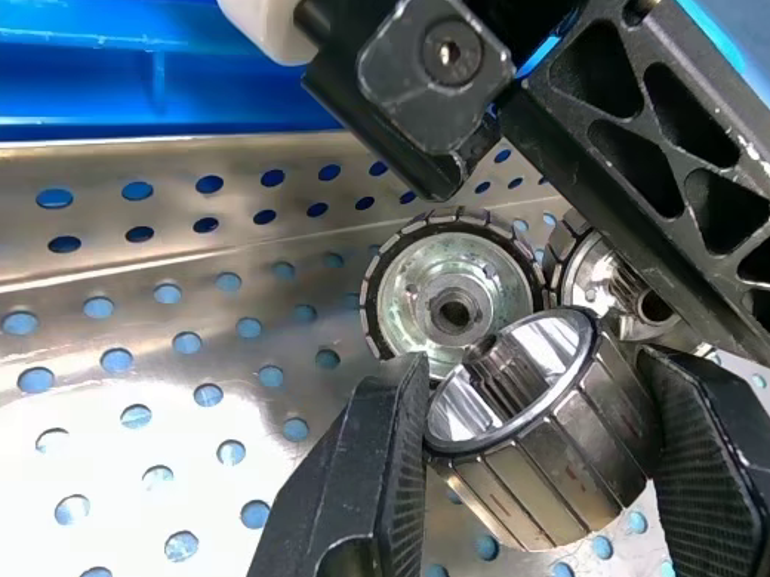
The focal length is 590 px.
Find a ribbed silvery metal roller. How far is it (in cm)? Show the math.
Pixel: (542, 437)
Edge pixels: (473, 346), (620, 511)
Size in the image = sqrt((620 - 473)**2 + (511 - 346)**2) = 221 px
Real size ~ 3.3 cm
Distance from the camera = focal length * real size / size in the image = 590 * 3.3 / 221 = 8.8 cm
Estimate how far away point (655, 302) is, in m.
0.103
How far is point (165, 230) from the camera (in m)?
0.136
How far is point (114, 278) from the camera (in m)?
0.132
